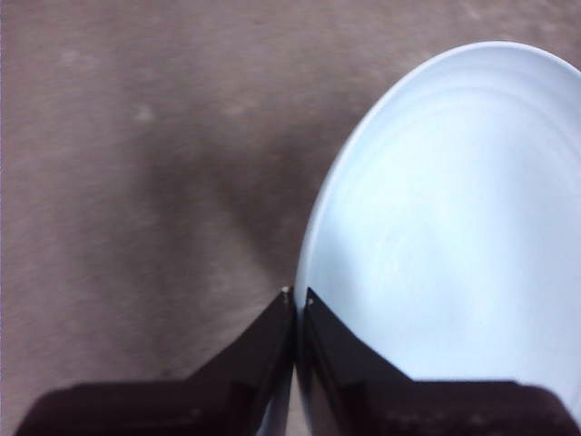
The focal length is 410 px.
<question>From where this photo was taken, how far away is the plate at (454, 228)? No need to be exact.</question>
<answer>About 18 cm.</answer>
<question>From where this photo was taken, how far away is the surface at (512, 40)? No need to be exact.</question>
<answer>About 40 cm.</answer>
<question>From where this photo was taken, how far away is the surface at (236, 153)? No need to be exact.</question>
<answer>About 34 cm.</answer>
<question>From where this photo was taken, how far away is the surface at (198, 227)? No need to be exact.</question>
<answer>About 32 cm.</answer>
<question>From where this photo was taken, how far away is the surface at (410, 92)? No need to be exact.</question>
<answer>About 16 cm.</answer>
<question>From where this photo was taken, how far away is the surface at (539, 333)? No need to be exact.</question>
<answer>About 20 cm.</answer>
